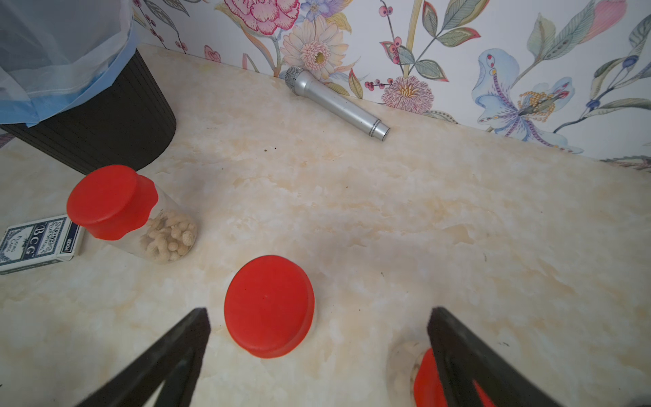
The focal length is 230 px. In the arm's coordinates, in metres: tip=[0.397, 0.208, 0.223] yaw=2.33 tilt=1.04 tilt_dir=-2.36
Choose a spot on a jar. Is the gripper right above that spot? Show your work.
Jar: at (125, 211)
Going straight down, the gripper lands at: (323, 343)
Error right in the picture ≈ -0.191 m
Error up in the picture ≈ 0.096 m
Picture right, in the arm's axes = (cos(yaw), sin(yaw)) = (cos(2.33), sin(2.33)) = (-0.688, 0.725)
Picture up, in the arm's axes = (-sin(yaw), cos(yaw)) = (-0.725, -0.688)
Move = error right × picture right + error up × picture up = -0.191 × (-0.688, 0.725) + 0.096 × (-0.725, -0.688) = (0.062, -0.205) m
Goal = tip + move = (0.397, 0.208) + (0.062, -0.205) = (0.459, 0.003) m
Distance to move = √(0.062² + (-0.205)²) = 0.214 m
Lined up (within 0.02 m)? 0.214 ≥ 0.02, so no
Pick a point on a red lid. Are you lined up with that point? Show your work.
Red lid: at (270, 294)
Going straight down, the gripper lands at: (323, 343)
Error right in the picture ≈ -0.040 m
Error up in the picture ≈ 0.026 m
Picture right, in the arm's axes = (cos(yaw), sin(yaw)) = (cos(2.33), sin(2.33)) = (-0.688, 0.725)
Picture up, in the arm's axes = (-sin(yaw), cos(yaw)) = (-0.725, -0.688)
Move = error right × picture right + error up × picture up = -0.040 × (-0.688, 0.725) + 0.026 × (-0.725, -0.688) = (0.009, -0.047) m
Goal = tip + move = (0.397, 0.208) + (0.009, -0.047) = (0.406, 0.161) m
Distance to move = √(0.009² + (-0.047)²) = 0.048 m
Lined up (within 0.02 m)? 0.048 ≥ 0.02, so no
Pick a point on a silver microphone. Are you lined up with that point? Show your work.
Silver microphone: at (301, 82)
Going straight down, the gripper lands at: (323, 343)
Error right in the picture ≈ -0.041 m
Error up in the picture ≈ 0.400 m
Picture right, in the arm's axes = (cos(yaw), sin(yaw)) = (cos(2.33), sin(2.33)) = (-0.688, 0.725)
Picture up, in the arm's axes = (-sin(yaw), cos(yaw)) = (-0.725, -0.688)
Move = error right × picture right + error up × picture up = -0.041 × (-0.688, 0.725) + 0.400 × (-0.725, -0.688) = (-0.262, -0.305) m
Goal = tip + move = (0.397, 0.208) + (-0.262, -0.305) = (0.135, -0.097) m
Distance to move = √((-0.262)² + (-0.305)²) = 0.402 m
Lined up (within 0.02 m)? 0.402 ≥ 0.02, so no
